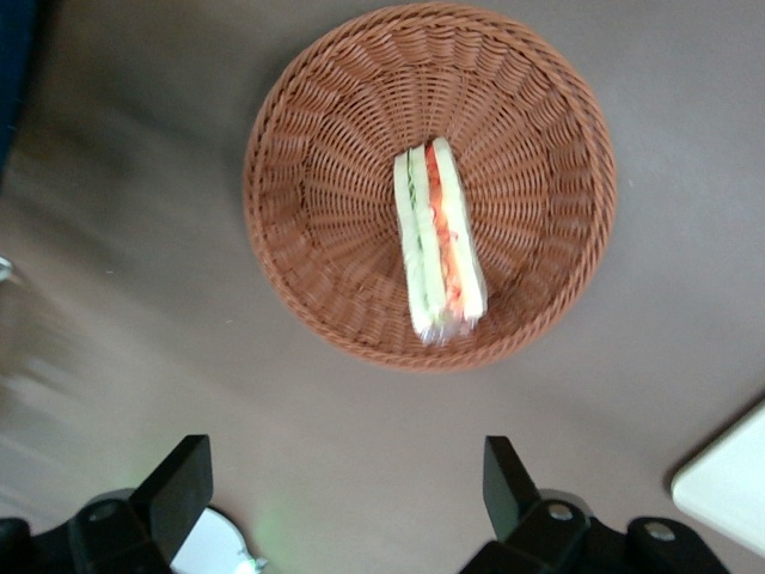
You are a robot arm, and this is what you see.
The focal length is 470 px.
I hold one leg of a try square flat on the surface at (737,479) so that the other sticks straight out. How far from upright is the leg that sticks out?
Approx. 1°.

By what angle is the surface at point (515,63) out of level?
Approx. 56°.

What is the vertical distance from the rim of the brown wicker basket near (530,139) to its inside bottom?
Approx. 45 millimeters.

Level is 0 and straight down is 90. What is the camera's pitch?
Approx. 66°.

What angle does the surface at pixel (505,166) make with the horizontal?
Approx. 8°.

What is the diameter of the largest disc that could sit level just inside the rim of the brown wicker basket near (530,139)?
Approx. 273 millimeters.

